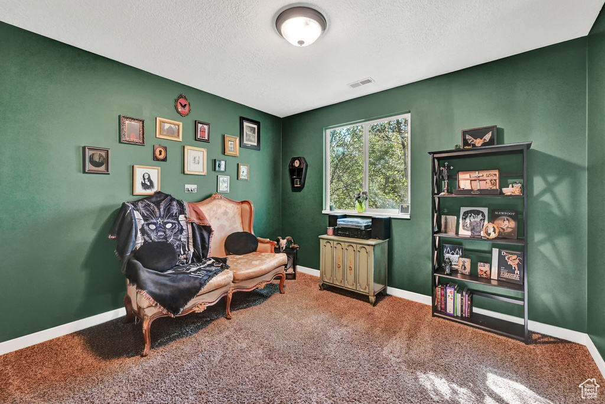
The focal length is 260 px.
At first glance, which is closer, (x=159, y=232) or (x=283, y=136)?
(x=159, y=232)

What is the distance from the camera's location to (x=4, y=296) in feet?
6.88

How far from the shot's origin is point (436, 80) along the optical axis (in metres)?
2.94

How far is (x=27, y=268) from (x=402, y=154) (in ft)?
13.0

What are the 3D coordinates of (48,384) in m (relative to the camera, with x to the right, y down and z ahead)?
(-1.68, 1.21, 1.72)

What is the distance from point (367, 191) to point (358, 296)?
4.58 ft

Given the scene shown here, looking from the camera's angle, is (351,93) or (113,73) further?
(351,93)

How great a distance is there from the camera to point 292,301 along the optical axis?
10.0ft

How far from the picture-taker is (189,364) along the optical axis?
6.30 feet

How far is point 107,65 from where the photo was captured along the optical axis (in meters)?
2.59

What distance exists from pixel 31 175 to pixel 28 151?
204 mm

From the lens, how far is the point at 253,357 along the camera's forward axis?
2.01 meters

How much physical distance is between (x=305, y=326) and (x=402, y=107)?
2.75m

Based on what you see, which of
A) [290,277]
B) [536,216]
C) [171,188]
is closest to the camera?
[536,216]

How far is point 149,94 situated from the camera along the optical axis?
291 centimetres

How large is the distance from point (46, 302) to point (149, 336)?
1073 mm

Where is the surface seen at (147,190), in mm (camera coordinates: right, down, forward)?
(-1736, -126, 2895)

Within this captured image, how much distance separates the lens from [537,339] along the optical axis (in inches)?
89.4

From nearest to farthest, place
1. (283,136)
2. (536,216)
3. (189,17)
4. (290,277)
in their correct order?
(189,17), (536,216), (290,277), (283,136)

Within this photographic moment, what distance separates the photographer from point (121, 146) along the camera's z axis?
8.87 ft

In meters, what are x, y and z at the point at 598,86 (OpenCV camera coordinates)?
(2.27, -0.88, 1.98)

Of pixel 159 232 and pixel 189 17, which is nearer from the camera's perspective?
pixel 189 17

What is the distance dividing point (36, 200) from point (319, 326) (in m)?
2.75
